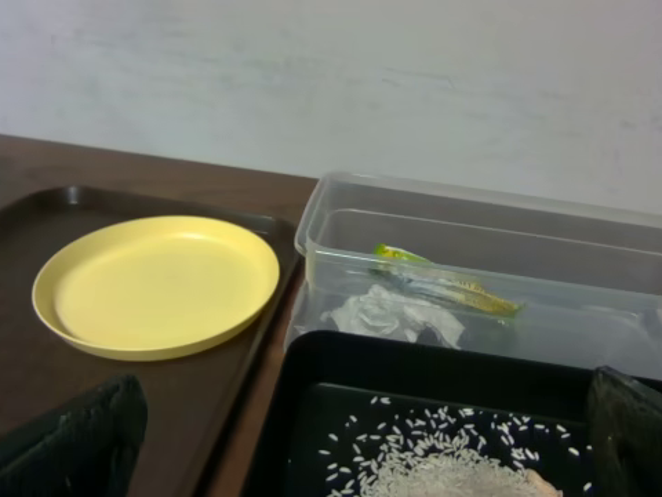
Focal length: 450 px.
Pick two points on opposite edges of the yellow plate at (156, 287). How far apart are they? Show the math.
Real size ≈ 18.1 cm
Edge pixels: (33, 288), (275, 288)
Size in pixels = 275 − 33 = 242 px
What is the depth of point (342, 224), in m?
0.378
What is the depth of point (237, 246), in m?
0.430
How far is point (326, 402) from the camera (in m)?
0.299
